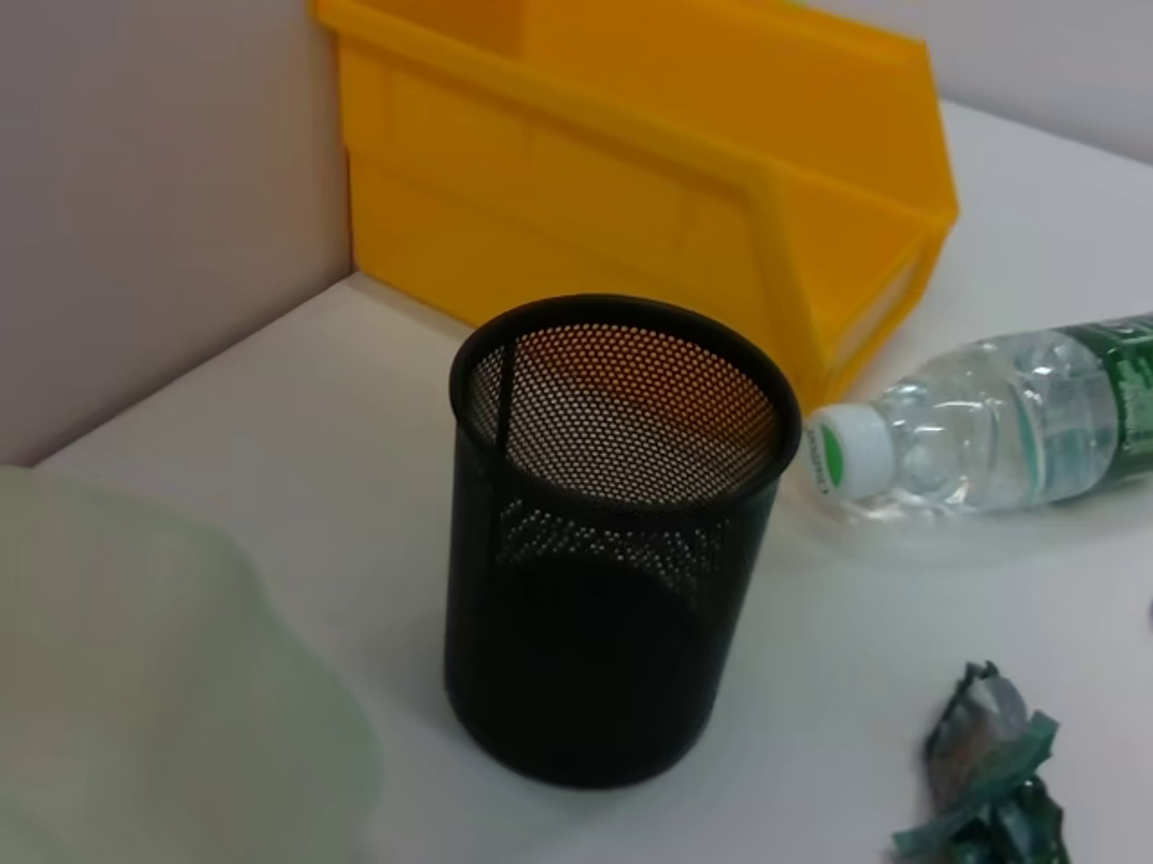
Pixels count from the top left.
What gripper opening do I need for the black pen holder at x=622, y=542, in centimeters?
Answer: roughly 7.5 centimeters
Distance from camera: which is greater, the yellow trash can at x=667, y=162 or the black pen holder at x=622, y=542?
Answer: the yellow trash can
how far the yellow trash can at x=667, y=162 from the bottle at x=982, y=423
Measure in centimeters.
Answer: roughly 13.6 centimeters
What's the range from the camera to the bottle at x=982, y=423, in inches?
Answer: roughly 14.4 inches
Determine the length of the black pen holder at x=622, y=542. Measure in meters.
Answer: roughly 0.130 meters
